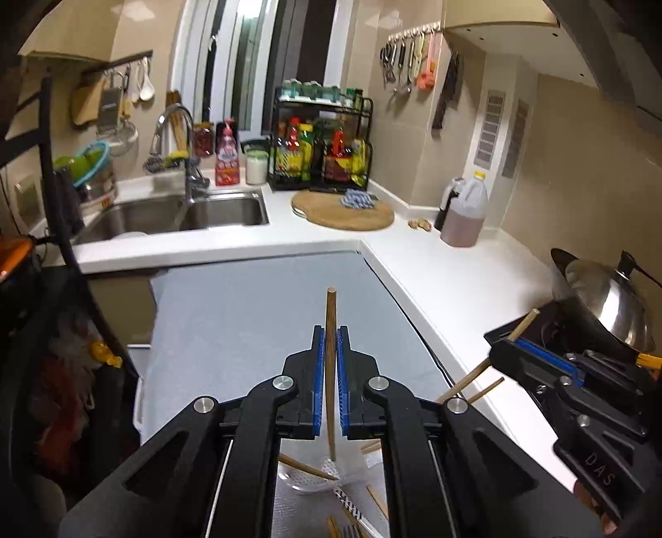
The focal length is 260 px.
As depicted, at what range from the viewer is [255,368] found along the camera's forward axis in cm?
37.7

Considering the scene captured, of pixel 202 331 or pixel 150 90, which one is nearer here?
pixel 202 331

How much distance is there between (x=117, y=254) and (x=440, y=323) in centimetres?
77.2

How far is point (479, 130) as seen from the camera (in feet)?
2.254

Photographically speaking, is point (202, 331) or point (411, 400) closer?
point (411, 400)

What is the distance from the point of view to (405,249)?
2.217 ft

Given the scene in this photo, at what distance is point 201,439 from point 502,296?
690 millimetres

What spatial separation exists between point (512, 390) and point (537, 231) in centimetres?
64.0

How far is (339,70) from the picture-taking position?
92.1 cm

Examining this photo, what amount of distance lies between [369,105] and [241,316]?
3.200 feet

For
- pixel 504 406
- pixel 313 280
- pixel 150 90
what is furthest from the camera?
pixel 150 90

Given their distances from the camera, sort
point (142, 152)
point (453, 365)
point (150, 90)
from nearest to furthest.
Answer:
point (453, 365), point (150, 90), point (142, 152)

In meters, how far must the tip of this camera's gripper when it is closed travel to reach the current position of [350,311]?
0.389

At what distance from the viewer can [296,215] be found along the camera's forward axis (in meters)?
0.771

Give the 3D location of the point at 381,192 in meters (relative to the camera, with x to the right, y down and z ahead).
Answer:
(0.196, -0.301, 0.958)

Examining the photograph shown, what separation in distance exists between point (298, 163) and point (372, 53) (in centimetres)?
65.4

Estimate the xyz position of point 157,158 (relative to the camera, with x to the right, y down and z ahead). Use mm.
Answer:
(-655, -415, 724)

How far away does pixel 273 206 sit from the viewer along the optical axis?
2.660ft

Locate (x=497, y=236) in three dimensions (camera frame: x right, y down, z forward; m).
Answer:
(0.643, -0.126, 0.826)

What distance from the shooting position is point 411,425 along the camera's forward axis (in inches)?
2.25

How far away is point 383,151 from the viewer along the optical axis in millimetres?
916

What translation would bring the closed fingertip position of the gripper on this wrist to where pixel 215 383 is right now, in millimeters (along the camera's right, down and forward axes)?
(-181, 143, 209)

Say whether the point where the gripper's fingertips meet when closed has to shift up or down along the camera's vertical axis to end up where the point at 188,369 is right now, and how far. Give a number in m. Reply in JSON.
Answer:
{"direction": "down", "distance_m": 0.130}

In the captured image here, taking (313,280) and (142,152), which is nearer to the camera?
(313,280)

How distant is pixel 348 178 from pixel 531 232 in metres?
0.756

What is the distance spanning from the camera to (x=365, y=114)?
3.102 ft

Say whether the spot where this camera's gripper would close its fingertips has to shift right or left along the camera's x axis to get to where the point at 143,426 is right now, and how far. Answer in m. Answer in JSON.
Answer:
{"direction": "left", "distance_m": 0.283}
